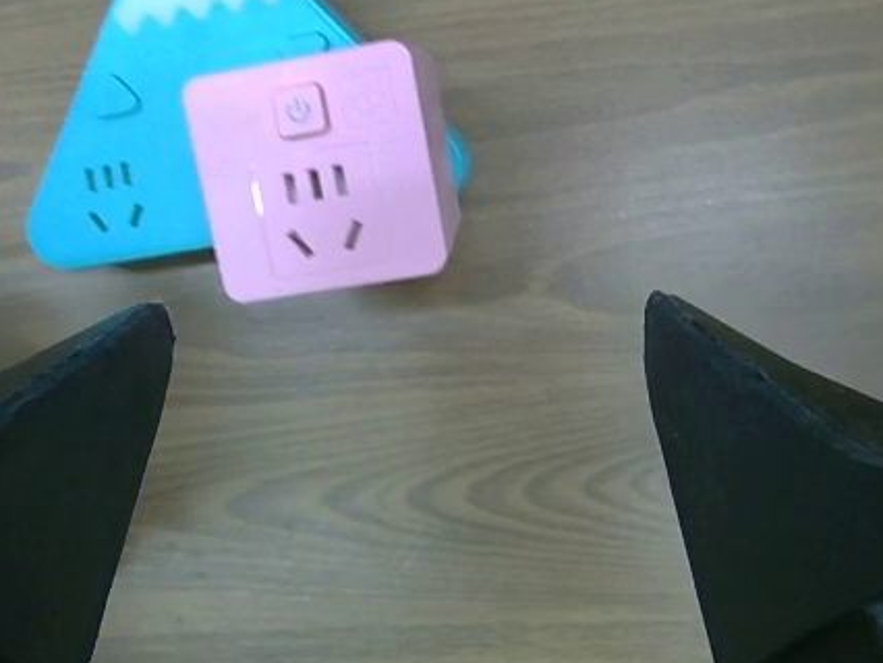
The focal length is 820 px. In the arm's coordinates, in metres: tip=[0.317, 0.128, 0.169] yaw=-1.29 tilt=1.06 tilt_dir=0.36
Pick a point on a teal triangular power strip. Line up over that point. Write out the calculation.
Teal triangular power strip: pixel (210, 1)
Spot straight below the gripper: (479, 338)
Gap right in the picture ≈ -0.078 m
Gap up in the picture ≈ 0.107 m
Picture right, in the arm's axes = (cos(yaw), sin(yaw)) = (cos(-1.29), sin(-1.29)) = (0.277, -0.961)
Picture up, in the arm's axes = (-sin(yaw), cos(yaw)) = (0.961, 0.277)
Move = gap right × picture right + gap up × picture up = -0.078 × (0.277, -0.961) + 0.107 × (0.961, 0.277) = (0.081, 0.105) m
New position = tip + move = (0.317, 0.128) + (0.081, 0.105) = (0.398, 0.233) m
Length of the move = √(0.081² + 0.105²) = 0.133 m
Lined up to begin with (within 0.02 m)? 0.133 ≥ 0.02, so no
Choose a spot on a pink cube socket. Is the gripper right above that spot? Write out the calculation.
Pink cube socket: pixel (320, 150)
Spot straight below the gripper: (479, 338)
Gap right in the picture ≈ -0.029 m
Gap up in the picture ≈ 0.045 m
Picture right, in the arm's axes = (cos(yaw), sin(yaw)) = (cos(-1.29), sin(-1.29)) = (0.277, -0.961)
Picture up, in the arm's axes = (-sin(yaw), cos(yaw)) = (0.961, 0.277)
Move = gap right × picture right + gap up × picture up = -0.029 × (0.277, -0.961) + 0.045 × (0.961, 0.277) = (0.035, 0.040) m
New position = tip + move = (0.317, 0.128) + (0.035, 0.040) = (0.352, 0.168) m
Length of the move = √(0.035² + 0.040²) = 0.053 m
Lined up (within 0.02 m)? 0.053 ≥ 0.02, so no
